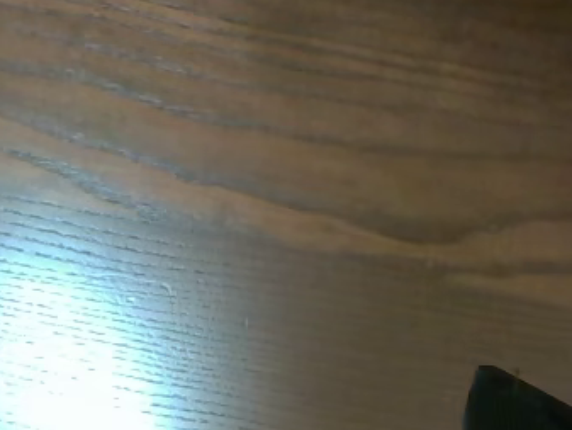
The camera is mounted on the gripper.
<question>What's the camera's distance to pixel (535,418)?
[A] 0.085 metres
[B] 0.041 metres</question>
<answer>[A]</answer>
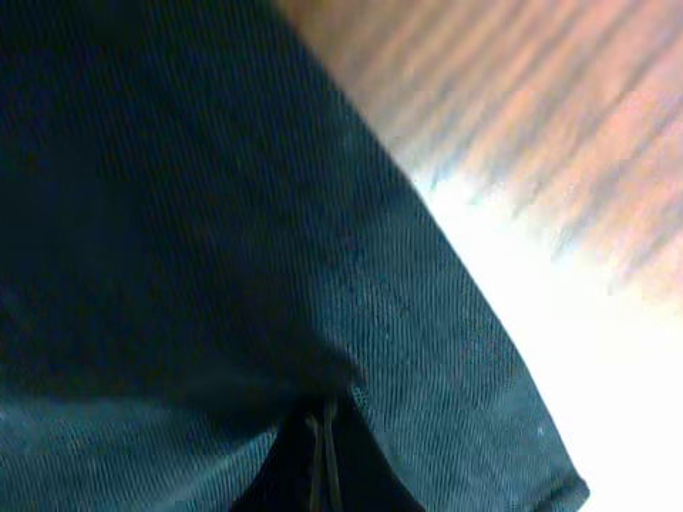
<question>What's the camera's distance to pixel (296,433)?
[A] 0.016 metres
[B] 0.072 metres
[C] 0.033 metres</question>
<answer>[B]</answer>
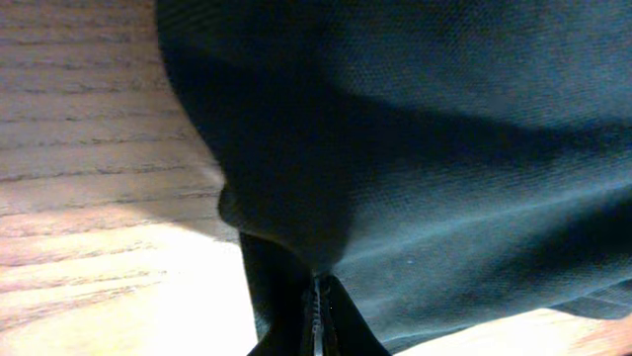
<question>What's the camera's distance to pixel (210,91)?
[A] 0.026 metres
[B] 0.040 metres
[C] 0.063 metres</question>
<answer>[C]</answer>
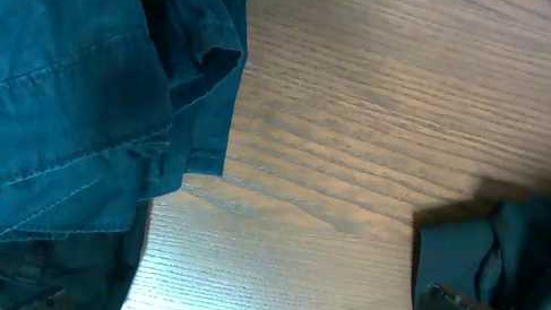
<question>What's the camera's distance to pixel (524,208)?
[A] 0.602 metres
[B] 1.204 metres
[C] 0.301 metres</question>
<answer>[C]</answer>
